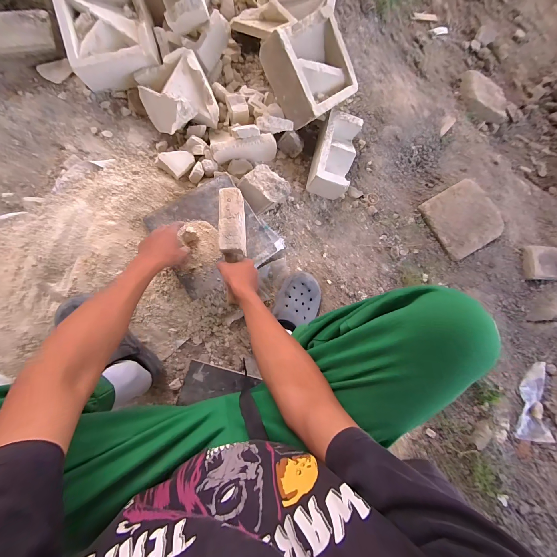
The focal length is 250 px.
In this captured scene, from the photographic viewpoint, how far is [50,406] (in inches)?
9.66

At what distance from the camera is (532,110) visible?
110.2cm

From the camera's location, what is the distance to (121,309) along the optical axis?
0.360 m

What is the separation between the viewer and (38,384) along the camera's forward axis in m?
0.251

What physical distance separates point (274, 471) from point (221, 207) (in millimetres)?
468

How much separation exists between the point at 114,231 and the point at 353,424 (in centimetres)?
63.0

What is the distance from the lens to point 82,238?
1.942 ft

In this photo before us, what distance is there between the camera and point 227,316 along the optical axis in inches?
27.16

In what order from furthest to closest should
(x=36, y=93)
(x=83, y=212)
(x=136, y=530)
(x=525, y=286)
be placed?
(x=525, y=286) → (x=36, y=93) → (x=83, y=212) → (x=136, y=530)

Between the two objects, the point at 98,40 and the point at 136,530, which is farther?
the point at 98,40

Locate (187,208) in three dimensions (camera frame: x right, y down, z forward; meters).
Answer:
(-0.229, -0.176, 0.643)

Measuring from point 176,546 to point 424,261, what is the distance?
0.813 meters

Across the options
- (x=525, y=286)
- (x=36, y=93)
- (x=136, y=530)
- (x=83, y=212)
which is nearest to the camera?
(x=136, y=530)

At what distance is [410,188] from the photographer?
79.1 centimetres

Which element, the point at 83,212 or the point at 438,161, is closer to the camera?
the point at 83,212

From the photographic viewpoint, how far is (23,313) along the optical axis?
0.586 m

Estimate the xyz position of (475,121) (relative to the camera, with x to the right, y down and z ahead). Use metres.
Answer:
(0.773, -0.616, 1.001)

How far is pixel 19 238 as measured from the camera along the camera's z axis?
0.601m

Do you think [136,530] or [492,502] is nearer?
[136,530]

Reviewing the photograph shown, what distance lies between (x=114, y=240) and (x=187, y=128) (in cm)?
37.3

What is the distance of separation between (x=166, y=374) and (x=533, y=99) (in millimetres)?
1795

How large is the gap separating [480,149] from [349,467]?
1.072m

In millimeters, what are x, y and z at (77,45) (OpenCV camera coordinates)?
(-486, -562, 615)
